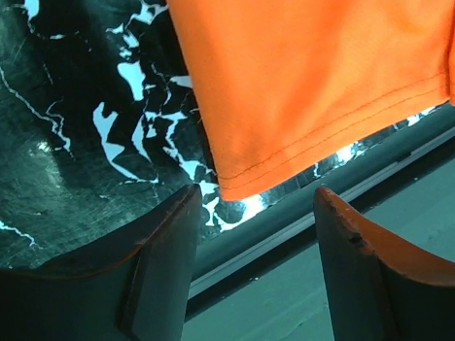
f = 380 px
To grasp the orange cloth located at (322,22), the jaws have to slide right.
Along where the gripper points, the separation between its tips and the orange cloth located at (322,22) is 0.048 m.
